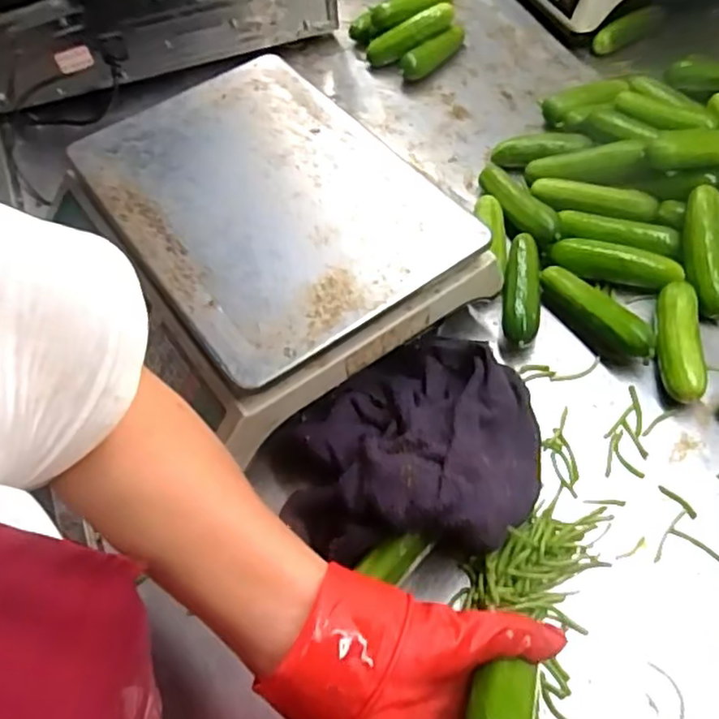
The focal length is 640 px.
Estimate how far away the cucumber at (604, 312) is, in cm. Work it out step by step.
Edge pixels: (540, 274), (652, 356)
True size ≈ 12.1 cm
Apparent size = √((652 − 540)² + (356 − 274)²) = 139 px
Distance = focal length × true size / apparent size = 640 × 12.1 / 139 = 55.7 cm
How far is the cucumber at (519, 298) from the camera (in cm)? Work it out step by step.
Edge pixels: (523, 232), (519, 349)
True size ≈ 10.4 cm
Apparent size = √((523 − 519)² + (349 − 232)²) = 117 px
Distance = focal length × true size / apparent size = 640 × 10.4 / 117 = 56.9 cm
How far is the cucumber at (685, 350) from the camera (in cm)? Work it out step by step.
Edge pixels: (670, 283), (687, 404)
True size ≈ 10.4 cm
Apparent size = √((687 − 670)² + (404 − 283)²) = 122 px
Distance = focal length × true size / apparent size = 640 × 10.4 / 122 = 54.6 cm
